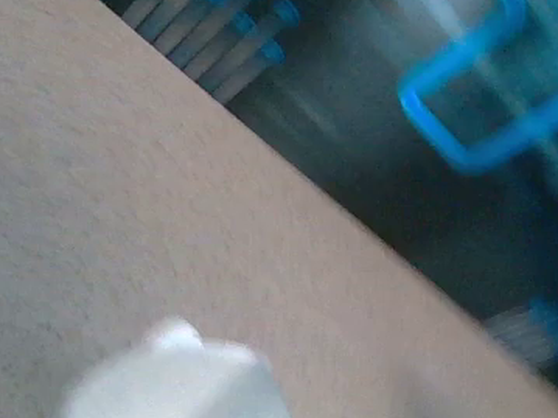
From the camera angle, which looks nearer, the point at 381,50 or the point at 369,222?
the point at 381,50

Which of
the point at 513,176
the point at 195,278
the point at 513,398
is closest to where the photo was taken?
the point at 195,278

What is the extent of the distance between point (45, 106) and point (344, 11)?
27.1 centimetres

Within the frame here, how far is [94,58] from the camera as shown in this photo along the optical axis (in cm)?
55.1

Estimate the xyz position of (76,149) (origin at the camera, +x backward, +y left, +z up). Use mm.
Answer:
(-490, 157, 45)

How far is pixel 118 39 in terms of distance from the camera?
58.6 centimetres

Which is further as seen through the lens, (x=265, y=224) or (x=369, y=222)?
(x=369, y=222)

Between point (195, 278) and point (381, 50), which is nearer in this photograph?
point (195, 278)

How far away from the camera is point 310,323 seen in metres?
0.588

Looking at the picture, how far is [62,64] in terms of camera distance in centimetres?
52.1

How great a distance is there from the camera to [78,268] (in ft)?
1.441

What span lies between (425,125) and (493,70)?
0.088m

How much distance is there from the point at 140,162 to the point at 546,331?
622 mm

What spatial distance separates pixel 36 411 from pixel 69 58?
29.6cm

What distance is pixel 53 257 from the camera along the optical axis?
43.0 centimetres

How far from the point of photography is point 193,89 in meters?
0.630

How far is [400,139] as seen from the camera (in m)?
0.651

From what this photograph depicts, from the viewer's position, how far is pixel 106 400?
7.18 inches

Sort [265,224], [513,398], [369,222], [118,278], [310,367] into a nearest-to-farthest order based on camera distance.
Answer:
1. [118,278]
2. [310,367]
3. [265,224]
4. [369,222]
5. [513,398]

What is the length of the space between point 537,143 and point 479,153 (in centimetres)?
5.9

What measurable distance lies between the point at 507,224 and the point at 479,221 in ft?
0.110

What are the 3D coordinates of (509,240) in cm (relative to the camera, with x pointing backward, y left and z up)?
(-72.4, -28.3, -3.8)

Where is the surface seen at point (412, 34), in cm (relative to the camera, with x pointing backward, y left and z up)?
(-57.1, -12.5, 16.1)
